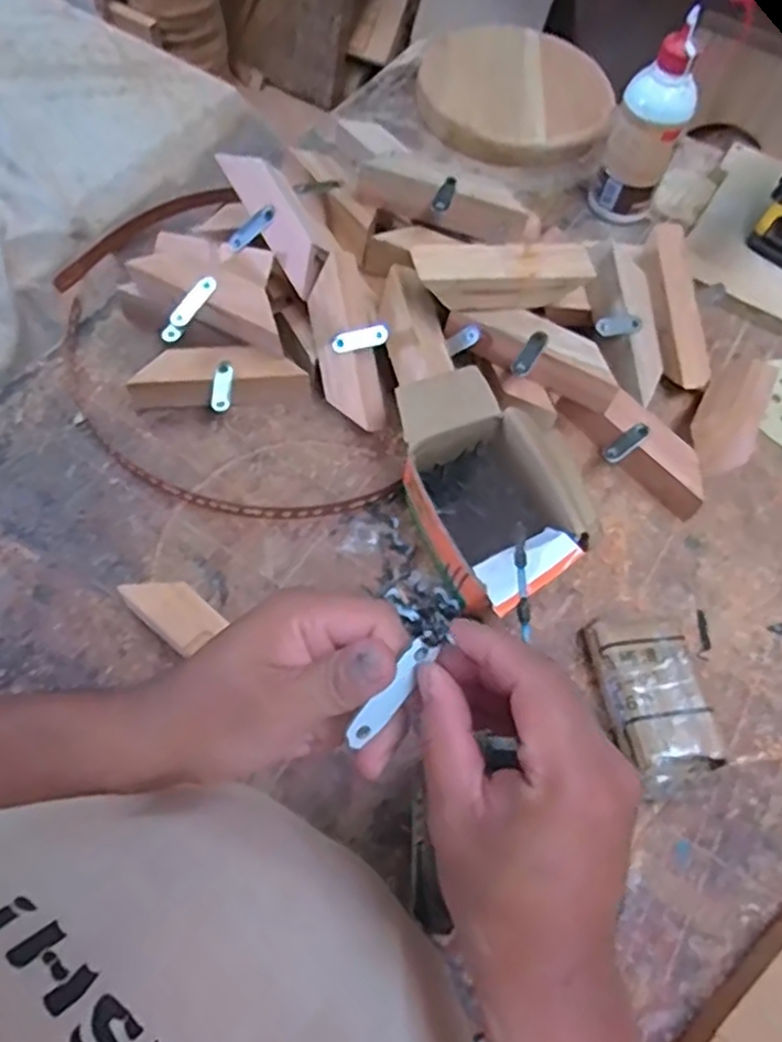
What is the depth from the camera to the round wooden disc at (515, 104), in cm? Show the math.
Edges: (416, 96), (615, 96)
Real span across the line of sight ≈ 24.2 cm
Apparent span = 615 − 416 = 199 px
Focal length ≈ 740 px
Depth = focal length × real span ÷ apparent span = 740 × 24.2 ÷ 199 = 90.0 cm
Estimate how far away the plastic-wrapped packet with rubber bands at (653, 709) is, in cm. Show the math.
Edges: (592, 619), (660, 800)
Real span across the line of sight ≈ 14.8 cm
Apparent span = √((660 − 592)² + (800 − 619)²) = 193 px
Depth = focal length × real span ÷ apparent span = 740 × 14.8 ÷ 193 = 56.7 cm
